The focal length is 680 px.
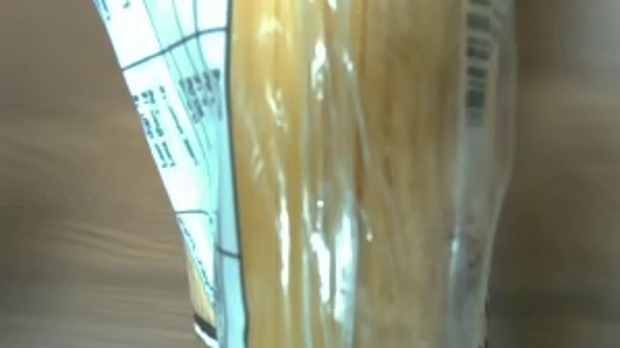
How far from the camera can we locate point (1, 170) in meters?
0.286

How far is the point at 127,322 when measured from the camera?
0.269m

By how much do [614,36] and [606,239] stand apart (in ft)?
0.189

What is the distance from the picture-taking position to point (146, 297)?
0.264m

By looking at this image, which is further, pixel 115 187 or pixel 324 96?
pixel 115 187

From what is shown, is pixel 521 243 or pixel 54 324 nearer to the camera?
pixel 521 243

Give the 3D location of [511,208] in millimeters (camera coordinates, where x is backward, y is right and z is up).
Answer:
(-199, 61, -10)

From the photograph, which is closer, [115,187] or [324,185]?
[324,185]

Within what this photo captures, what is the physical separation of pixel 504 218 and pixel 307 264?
15.4cm

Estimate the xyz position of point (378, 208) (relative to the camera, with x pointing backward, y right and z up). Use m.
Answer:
(-0.058, 0.006, -0.003)

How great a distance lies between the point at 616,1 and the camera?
0.179 m

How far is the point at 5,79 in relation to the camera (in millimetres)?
279

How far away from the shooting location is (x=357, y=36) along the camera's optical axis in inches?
2.27

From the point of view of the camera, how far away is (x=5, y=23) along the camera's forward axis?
27.4 cm

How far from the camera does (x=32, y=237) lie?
0.284 metres

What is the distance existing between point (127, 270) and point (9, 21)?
0.109m

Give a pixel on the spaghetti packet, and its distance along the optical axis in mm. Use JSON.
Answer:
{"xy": [339, 166], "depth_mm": 58}

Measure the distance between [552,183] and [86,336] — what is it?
0.195 m
